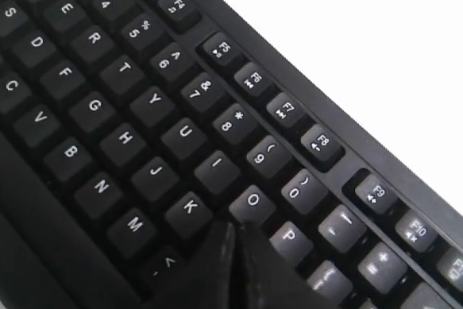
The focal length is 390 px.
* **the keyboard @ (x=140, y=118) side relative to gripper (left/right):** left
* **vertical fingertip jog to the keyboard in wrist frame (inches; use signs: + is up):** 1.4
